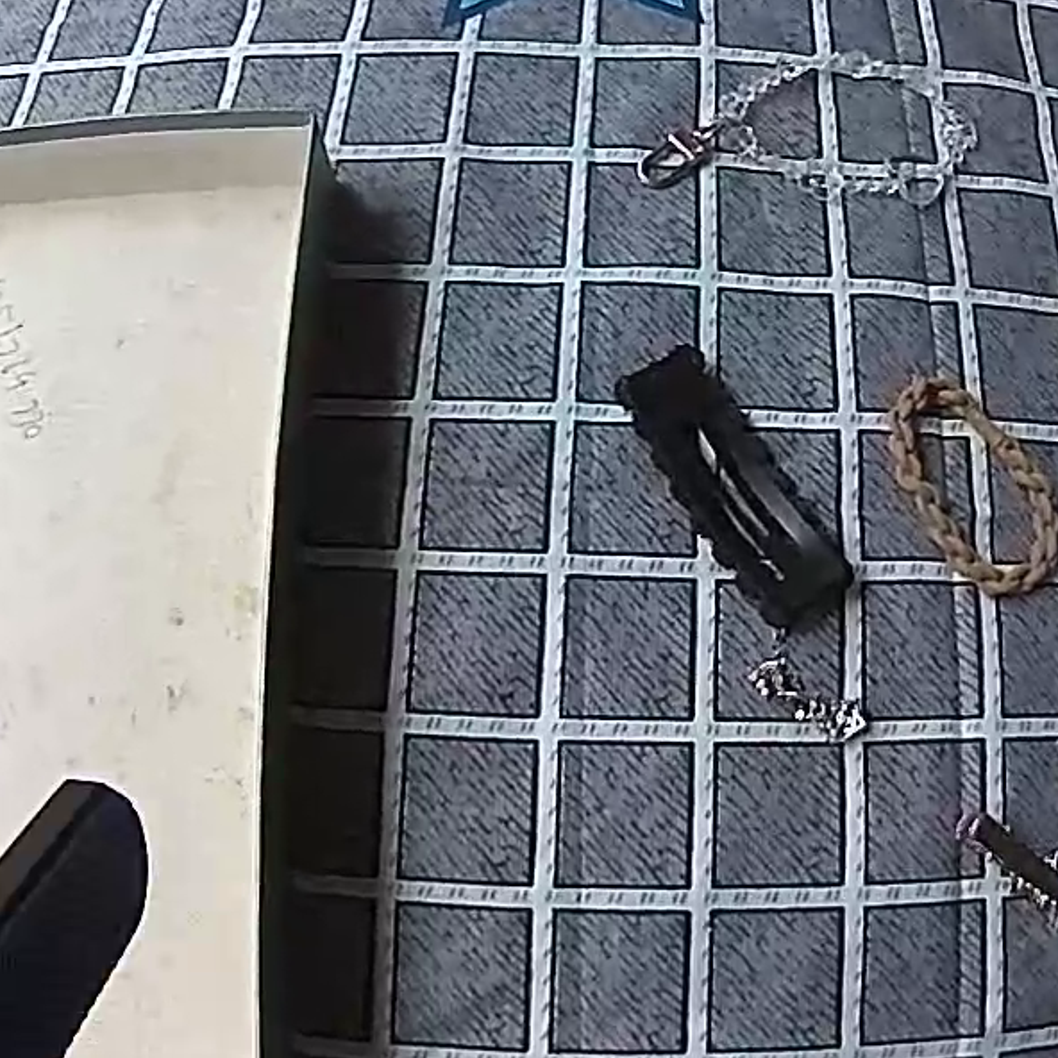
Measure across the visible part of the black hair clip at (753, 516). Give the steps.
Physical size ≈ 8.1 cm
Edge pixels: (646, 367), (821, 611)
Size in the image = √((821 - 646)² + (611 - 367)²) = 300 px
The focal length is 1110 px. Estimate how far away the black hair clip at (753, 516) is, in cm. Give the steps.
Depth = focal length × physical size / size in the image = 1110 × 8.1 / 300 = 30.0 cm
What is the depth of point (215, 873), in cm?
25.8
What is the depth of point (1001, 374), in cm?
31.3
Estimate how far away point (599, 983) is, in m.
0.255
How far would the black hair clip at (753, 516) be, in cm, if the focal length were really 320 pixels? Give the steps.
Depth = focal length × physical size / size in the image = 320 × 8.1 / 300 = 8.6 cm
